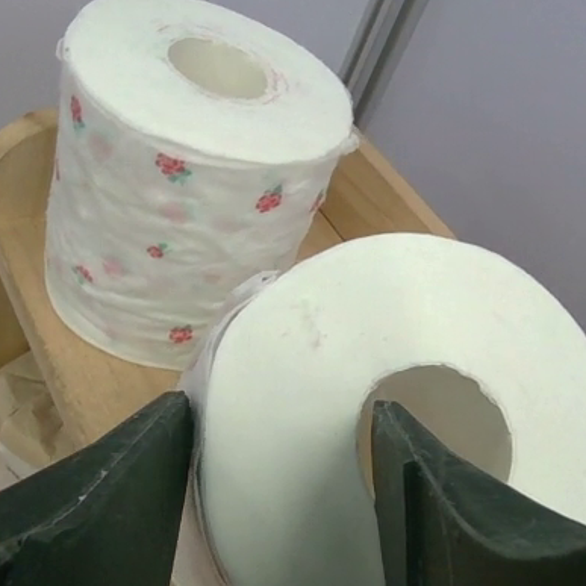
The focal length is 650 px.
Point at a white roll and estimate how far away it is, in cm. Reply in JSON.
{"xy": [205, 134], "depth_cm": 20.9}
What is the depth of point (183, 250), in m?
0.24
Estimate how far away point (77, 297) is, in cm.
27.0
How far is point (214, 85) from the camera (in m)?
0.24
